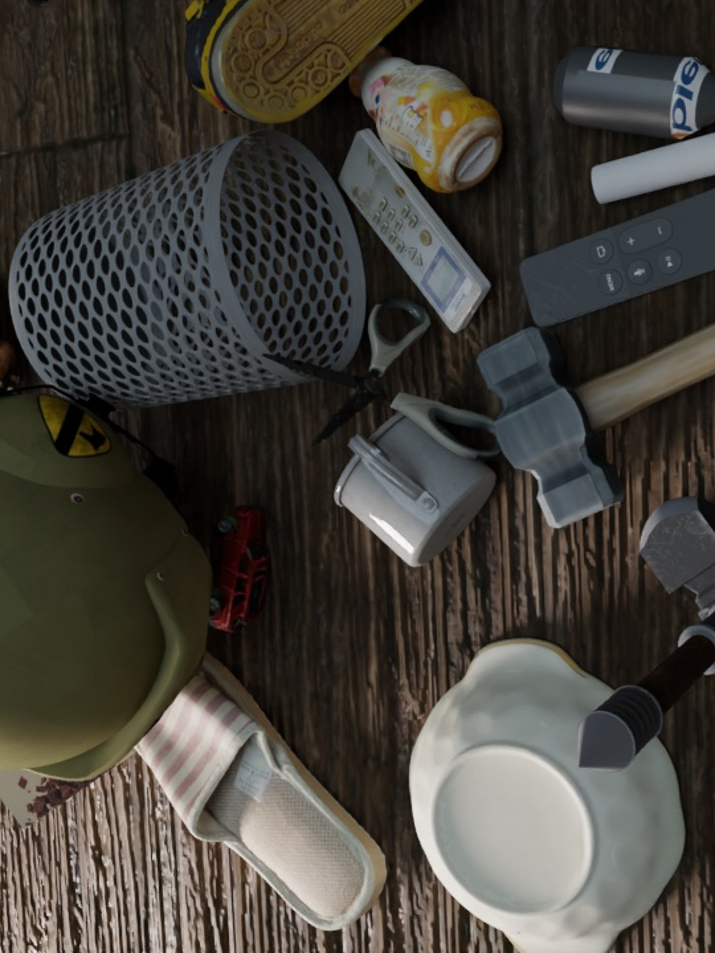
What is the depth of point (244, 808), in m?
0.850
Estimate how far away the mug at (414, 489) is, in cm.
76.0
